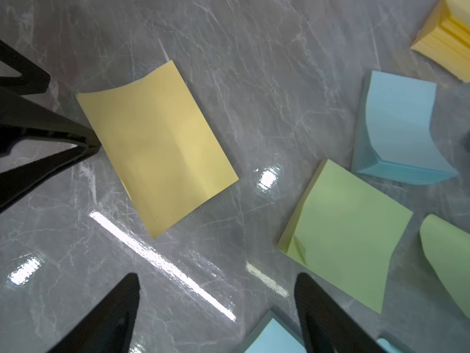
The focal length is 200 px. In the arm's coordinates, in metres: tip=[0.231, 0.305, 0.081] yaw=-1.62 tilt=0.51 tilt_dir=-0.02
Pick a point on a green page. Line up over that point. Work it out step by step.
Green page: at (346, 226)
Spot straight below the gripper: (219, 240)
Error right in the image ≈ 0.097 m
Error up in the image ≈ 0.014 m
Image right, in the arm's axes = (cos(yaw), sin(yaw)) = (cos(-1.62), sin(-1.62)) = (-0.049, -0.999)
Image up, in the arm's axes = (-sin(yaw), cos(yaw)) = (0.999, -0.049)
Move = error right × image right + error up × image up = 0.097 × (-0.049, -0.999) + 0.014 × (0.999, -0.049) = (0.009, -0.098) m
Target = tip + move = (0.231, 0.305) + (0.009, -0.098) = (0.240, 0.207) m
Distance to move = √(0.009² + (-0.098)²) = 0.098 m
Lined up before moving (within 0.02 m)? 0.098 ≥ 0.02, so no
